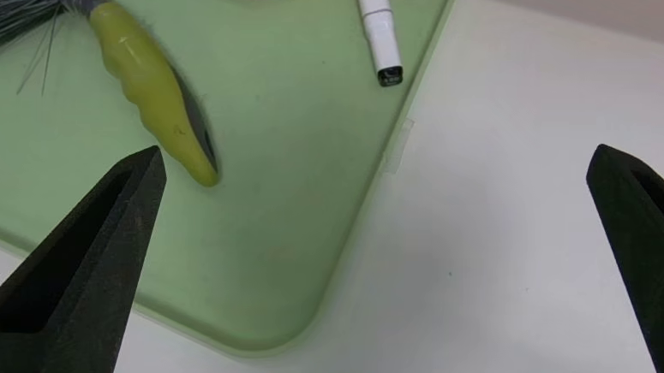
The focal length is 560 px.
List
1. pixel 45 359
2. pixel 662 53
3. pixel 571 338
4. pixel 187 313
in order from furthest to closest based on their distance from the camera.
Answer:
1. pixel 662 53
2. pixel 187 313
3. pixel 571 338
4. pixel 45 359

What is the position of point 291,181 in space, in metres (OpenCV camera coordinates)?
(-0.021, -0.002, 0.281)

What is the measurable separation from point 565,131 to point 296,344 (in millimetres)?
167

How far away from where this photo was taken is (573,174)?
0.269m

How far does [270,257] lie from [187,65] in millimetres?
122

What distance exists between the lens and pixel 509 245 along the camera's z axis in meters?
0.261

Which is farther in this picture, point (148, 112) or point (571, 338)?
point (148, 112)

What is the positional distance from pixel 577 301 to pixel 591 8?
15.8 cm

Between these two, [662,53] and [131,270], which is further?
[662,53]

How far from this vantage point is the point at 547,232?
26.1cm

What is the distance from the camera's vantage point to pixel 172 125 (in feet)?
0.882

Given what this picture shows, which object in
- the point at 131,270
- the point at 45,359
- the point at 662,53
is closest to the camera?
the point at 45,359

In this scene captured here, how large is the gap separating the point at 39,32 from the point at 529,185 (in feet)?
0.960

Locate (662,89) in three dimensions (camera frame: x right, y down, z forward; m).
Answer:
(0.165, -0.049, 0.278)

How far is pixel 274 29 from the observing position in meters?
0.312

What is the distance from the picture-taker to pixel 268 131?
0.957ft

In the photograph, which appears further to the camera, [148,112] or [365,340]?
[148,112]

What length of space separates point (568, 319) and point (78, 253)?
0.717 ft

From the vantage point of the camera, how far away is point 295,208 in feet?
0.906

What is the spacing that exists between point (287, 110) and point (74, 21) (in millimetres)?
148

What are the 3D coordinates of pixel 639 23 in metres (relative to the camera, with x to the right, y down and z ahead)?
(0.161, -0.086, 0.292)

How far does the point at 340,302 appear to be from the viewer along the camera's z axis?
260 mm

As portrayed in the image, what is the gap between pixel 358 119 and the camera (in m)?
0.288
